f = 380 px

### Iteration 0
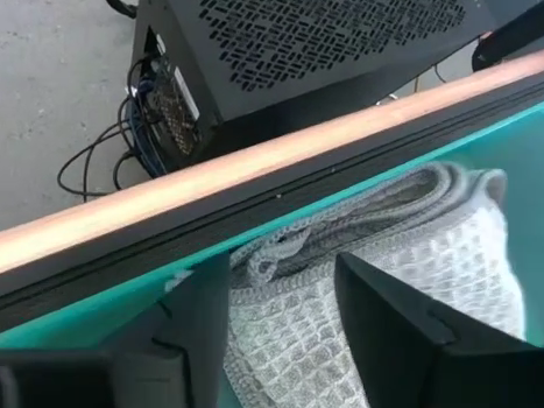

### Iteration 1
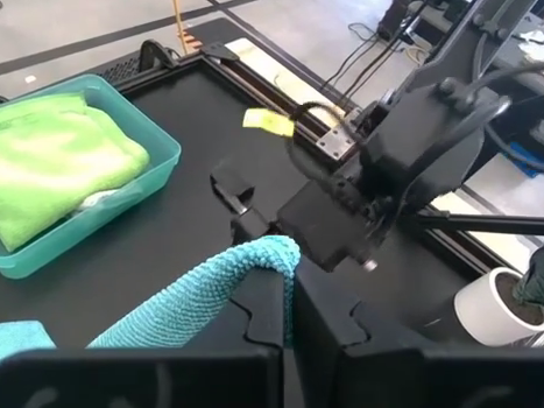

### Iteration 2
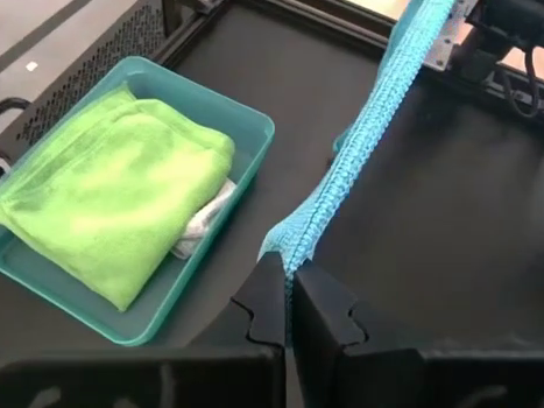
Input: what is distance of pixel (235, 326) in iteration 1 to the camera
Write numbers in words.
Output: six centimetres
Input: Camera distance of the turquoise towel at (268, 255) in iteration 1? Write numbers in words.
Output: nine centimetres
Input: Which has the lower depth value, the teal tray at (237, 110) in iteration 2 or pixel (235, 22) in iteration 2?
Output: the teal tray at (237, 110) in iteration 2
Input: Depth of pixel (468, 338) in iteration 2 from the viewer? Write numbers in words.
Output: thirty-eight centimetres
